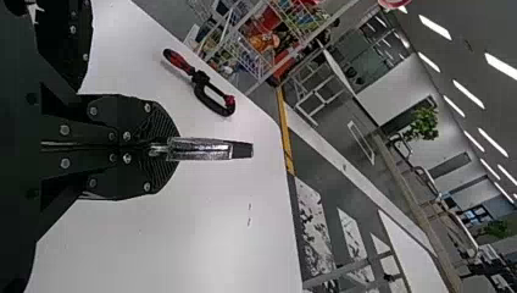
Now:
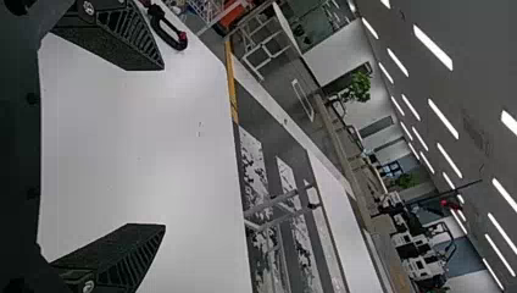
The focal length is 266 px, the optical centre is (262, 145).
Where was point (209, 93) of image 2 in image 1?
[260, 162]
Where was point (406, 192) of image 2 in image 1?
[502, 243]
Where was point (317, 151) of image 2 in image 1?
[383, 199]
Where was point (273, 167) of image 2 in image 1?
[335, 221]
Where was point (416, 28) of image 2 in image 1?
[489, 56]
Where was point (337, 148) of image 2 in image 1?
[405, 192]
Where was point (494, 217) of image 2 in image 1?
out of view
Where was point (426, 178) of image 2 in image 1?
out of view
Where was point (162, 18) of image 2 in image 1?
[208, 84]
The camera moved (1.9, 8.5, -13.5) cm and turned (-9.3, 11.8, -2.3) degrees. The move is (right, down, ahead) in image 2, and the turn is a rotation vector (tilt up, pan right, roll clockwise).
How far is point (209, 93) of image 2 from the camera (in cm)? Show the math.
In image 1: (260, 162)
Lens distortion: small
Without the rotation = (260, 162) rotated by (9.3, -11.8, 2.3) degrees = (204, 117)
Disparity in y = 117 − 93 = 24 px
Pixels from centre = 117 − 145 = -28 px
Depth = (focal length × move down − pixels from centre × move ahead) ÷ disparity = (266 × 8.5 − (-28) × (-13.5)) ÷ 24 = (2261 − 378) ÷ 24 = 1883 ÷ 24 = 78.5 cm
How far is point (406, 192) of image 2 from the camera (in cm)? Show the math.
In image 1: (502, 243)
Lens distortion: small
Without the rotation = (502, 243) rotated by (9.3, -11.8, 2.3) degrees = (407, 193)
Disparity in x = 407 − 406 = 1 px, too small to triangulate
Depth ≈ 896.3 cm
